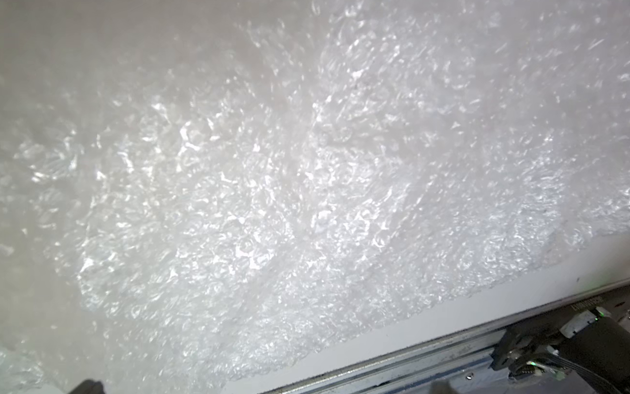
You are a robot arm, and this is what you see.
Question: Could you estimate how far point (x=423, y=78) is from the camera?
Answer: approximately 15.9 cm

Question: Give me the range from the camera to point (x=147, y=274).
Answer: approximately 14.7 cm

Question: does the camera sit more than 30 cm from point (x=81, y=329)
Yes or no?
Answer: no

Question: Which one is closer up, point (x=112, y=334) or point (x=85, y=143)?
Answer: point (x=85, y=143)

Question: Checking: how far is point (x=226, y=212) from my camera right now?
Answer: approximately 14.9 cm

